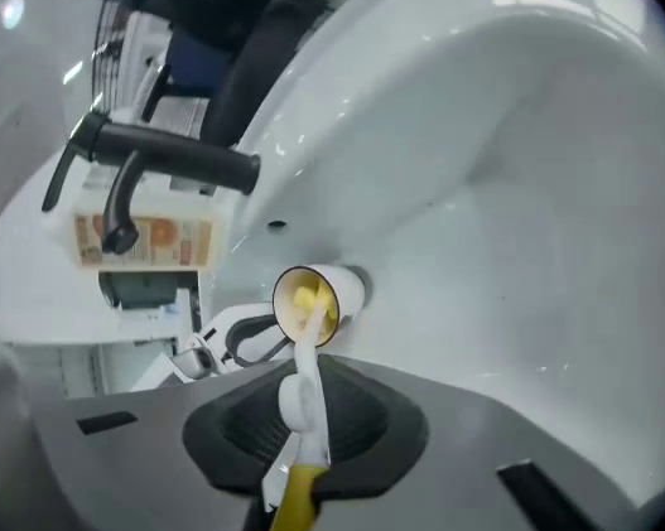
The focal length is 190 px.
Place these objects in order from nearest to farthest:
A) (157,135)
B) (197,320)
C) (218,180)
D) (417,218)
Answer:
(157,135)
(218,180)
(417,218)
(197,320)

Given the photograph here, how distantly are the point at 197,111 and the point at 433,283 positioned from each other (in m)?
1.521

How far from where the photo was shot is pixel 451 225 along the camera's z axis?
17.0cm

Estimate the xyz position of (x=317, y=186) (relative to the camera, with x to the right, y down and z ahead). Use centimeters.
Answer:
(-1.2, -7.0, 15.9)

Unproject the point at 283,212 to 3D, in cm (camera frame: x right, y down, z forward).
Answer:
(-4.9, -5.4, 18.5)

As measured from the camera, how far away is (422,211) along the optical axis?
18.4cm

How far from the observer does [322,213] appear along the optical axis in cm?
19.1

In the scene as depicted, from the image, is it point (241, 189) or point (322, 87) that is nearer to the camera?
point (322, 87)

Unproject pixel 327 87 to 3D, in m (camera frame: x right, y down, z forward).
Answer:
(-0.001, -0.134, 0.112)

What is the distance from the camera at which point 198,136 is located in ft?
3.041

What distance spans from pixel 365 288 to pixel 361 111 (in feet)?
0.604

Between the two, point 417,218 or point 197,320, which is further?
point 197,320

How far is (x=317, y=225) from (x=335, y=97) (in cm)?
12.4

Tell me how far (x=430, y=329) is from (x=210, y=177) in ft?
0.882

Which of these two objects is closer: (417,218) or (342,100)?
(342,100)

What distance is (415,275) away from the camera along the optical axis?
19.6 cm

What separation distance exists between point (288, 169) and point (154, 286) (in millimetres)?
1560

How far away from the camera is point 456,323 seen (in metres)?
0.169

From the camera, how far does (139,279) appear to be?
37.19 inches

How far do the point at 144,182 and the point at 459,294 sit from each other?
3.367 m

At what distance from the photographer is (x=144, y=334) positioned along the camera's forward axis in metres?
1.130

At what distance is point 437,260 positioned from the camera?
0.181m

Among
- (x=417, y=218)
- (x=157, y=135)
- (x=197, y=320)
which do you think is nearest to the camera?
(x=157, y=135)
